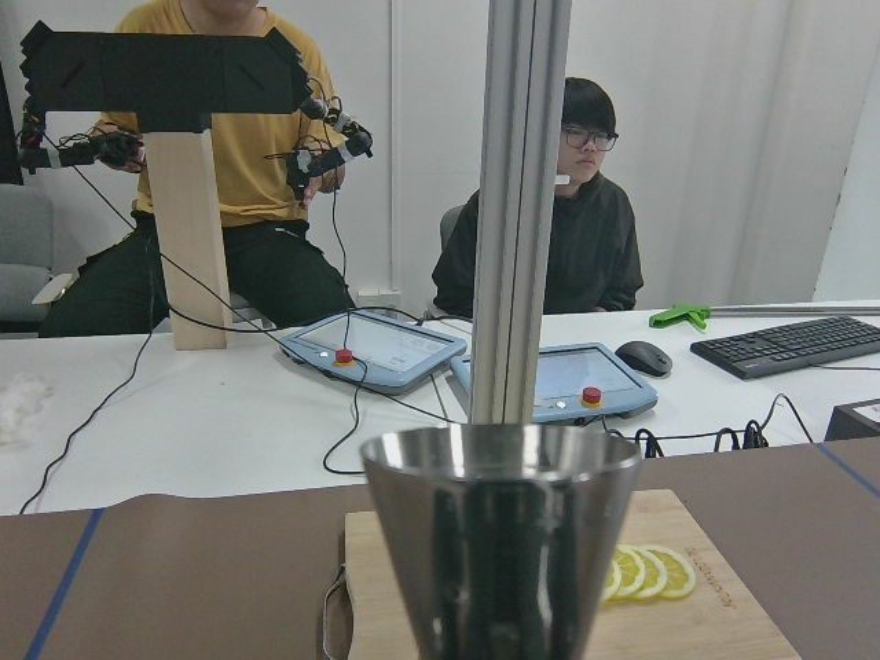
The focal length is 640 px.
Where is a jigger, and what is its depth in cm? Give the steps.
Position in the image: (490, 553)
Edges: (387, 542), (615, 542)
Span in pixels = 615 - 387 = 228 px
True span ≈ 9.3 cm
Depth = focal length · true span / span in pixels = 640 · 9.3 / 228 = 26.1 cm
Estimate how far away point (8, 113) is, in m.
2.020
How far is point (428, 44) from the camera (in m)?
2.292
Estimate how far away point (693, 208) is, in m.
2.767
